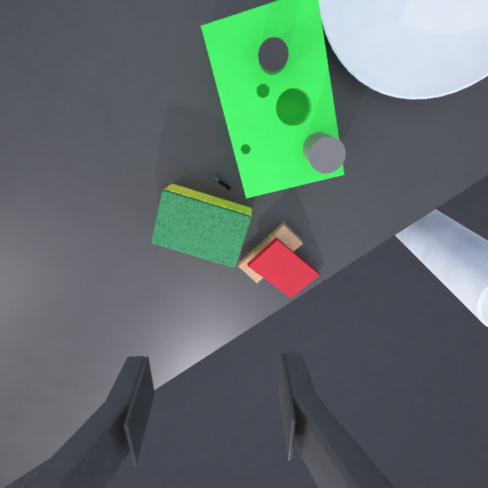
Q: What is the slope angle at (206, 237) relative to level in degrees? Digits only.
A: 0
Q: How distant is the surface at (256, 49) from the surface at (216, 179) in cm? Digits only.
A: 14
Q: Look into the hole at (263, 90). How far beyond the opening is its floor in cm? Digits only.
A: 1
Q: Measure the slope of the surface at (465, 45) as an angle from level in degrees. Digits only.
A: 0
